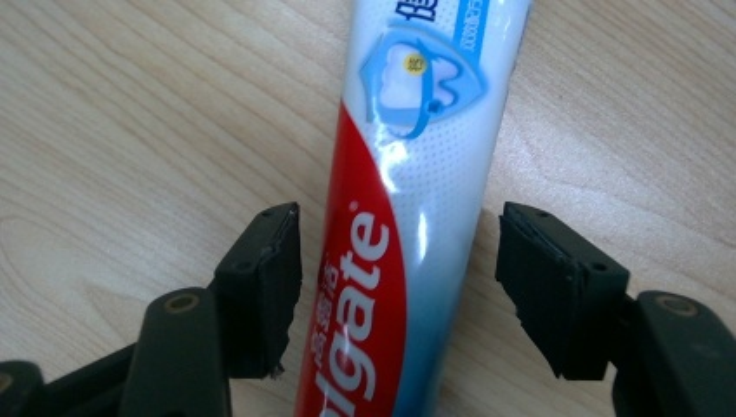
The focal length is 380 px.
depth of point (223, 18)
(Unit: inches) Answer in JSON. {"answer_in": 4.9}
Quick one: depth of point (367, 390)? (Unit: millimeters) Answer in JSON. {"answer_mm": 91}
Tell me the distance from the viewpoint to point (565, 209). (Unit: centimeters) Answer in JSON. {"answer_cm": 11.7}
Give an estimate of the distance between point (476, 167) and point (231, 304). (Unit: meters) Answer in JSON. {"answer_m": 0.065}
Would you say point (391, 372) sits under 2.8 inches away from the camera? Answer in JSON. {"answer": false}
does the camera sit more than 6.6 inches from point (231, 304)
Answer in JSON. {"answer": false}
